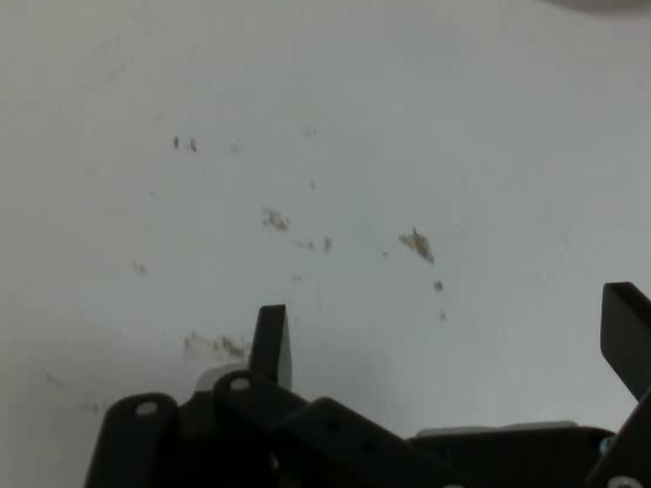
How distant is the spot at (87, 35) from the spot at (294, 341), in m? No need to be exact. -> roughly 0.22 metres
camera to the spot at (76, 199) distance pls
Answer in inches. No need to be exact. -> roughly 16 inches
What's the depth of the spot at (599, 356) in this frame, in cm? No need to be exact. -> roughly 38 centimetres
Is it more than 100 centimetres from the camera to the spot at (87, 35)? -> nope
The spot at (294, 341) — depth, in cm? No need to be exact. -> roughly 38 centimetres
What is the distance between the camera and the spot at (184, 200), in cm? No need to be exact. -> roughly 40 centimetres
